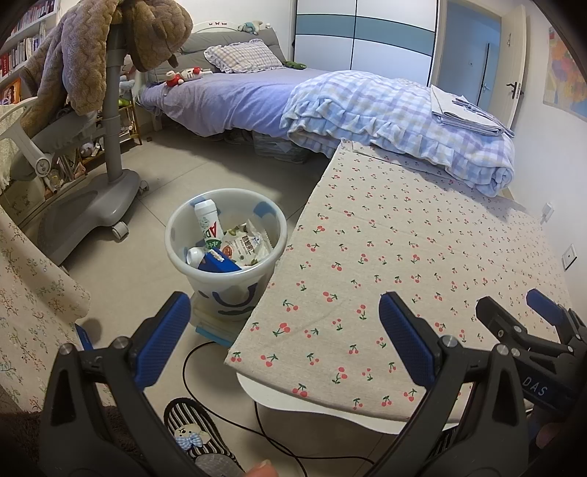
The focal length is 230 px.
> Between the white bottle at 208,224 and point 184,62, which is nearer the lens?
It's the white bottle at 208,224.
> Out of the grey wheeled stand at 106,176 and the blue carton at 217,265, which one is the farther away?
Looks like the grey wheeled stand.
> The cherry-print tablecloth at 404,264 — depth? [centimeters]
The camera is 28 cm from the cherry-print tablecloth at 404,264.
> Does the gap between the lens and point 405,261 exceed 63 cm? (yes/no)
No.
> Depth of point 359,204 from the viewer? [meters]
About 0.37 m.
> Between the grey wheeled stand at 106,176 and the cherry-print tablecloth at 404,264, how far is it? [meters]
Just about 1.15 m.
